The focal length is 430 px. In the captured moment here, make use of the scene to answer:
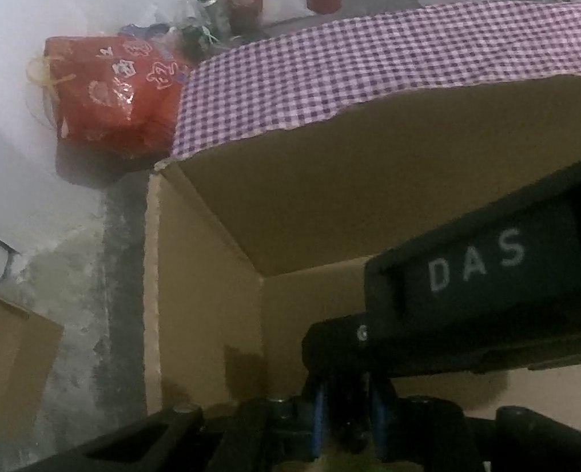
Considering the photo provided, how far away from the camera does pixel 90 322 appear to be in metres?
0.83

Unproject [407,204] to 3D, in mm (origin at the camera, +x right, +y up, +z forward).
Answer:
(56, 16, 197)

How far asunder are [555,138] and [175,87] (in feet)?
2.62

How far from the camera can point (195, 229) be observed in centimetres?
17.0

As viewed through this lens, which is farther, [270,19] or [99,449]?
[270,19]

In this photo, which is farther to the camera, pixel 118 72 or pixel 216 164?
pixel 118 72

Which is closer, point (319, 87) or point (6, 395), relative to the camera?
point (319, 87)

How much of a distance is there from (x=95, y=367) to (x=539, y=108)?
87.1 cm

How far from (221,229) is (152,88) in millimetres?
705

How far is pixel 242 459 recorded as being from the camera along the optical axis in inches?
2.81

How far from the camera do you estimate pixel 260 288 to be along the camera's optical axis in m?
0.23

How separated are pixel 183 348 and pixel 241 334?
0.06 meters

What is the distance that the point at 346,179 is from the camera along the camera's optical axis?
0.588ft

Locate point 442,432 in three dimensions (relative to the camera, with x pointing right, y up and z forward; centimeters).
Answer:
(3.0, -4.0, 7.6)

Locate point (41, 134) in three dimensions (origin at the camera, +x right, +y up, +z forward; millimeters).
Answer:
(-531, 220, 766)

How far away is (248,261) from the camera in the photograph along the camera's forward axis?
22.2 cm

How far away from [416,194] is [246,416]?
0.449 feet

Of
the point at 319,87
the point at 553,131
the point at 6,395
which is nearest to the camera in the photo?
the point at 553,131

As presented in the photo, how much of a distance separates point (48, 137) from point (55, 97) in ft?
0.35

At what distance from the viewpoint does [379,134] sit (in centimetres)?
15.8

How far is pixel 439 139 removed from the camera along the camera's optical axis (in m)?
0.16

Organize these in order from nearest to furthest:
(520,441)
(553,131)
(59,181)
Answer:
1. (520,441)
2. (553,131)
3. (59,181)

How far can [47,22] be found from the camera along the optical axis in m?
0.82
